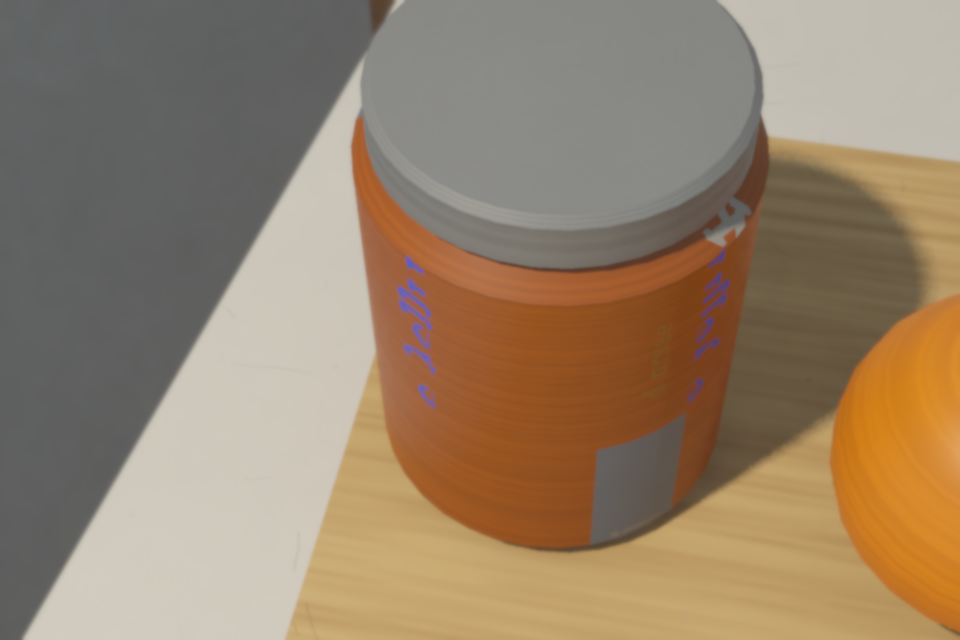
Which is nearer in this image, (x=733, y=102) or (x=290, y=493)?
(x=733, y=102)

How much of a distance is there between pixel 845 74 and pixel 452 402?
0.211 m

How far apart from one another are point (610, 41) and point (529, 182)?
4.2 centimetres

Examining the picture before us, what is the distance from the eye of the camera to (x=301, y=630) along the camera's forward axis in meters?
0.355

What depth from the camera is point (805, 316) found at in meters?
0.409

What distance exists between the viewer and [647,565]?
1.194ft

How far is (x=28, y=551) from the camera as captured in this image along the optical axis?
0.712 meters

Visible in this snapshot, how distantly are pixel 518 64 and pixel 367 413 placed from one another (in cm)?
12.8

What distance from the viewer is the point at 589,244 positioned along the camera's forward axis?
0.906ft

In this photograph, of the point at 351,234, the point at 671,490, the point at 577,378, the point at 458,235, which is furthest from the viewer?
the point at 351,234

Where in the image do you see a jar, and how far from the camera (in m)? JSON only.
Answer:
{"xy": [557, 252], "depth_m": 0.278}

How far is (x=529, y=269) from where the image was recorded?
0.284m

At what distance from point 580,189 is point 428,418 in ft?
0.270

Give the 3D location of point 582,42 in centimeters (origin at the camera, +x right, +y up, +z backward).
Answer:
(2.1, 5.6, -30.0)

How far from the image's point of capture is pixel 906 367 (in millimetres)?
320

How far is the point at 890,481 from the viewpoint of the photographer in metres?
0.314

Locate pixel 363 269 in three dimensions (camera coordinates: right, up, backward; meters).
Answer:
(-0.033, 0.014, -0.424)

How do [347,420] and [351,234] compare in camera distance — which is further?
[351,234]
